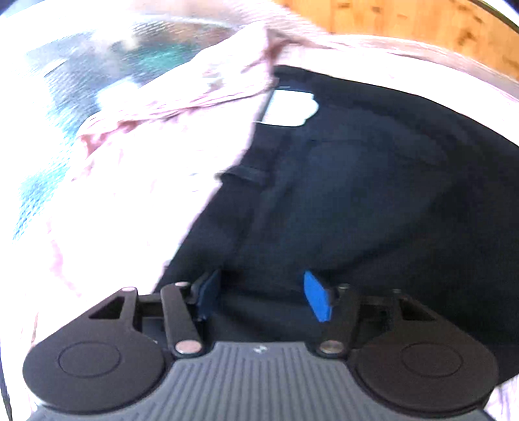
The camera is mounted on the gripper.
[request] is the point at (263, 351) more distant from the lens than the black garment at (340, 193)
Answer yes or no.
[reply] No.
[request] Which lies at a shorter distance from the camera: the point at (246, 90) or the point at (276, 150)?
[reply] The point at (276, 150).
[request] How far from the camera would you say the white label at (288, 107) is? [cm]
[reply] 25.7 cm.
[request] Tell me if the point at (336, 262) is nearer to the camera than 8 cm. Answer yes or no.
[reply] No.
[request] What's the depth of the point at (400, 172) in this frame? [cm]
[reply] 19.5 cm.
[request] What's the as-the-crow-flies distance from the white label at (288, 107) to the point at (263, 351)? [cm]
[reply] 25.8 cm.
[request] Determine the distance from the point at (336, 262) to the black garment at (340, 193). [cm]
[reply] 5.6 cm.
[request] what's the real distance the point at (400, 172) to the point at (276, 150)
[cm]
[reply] 12.0 cm.
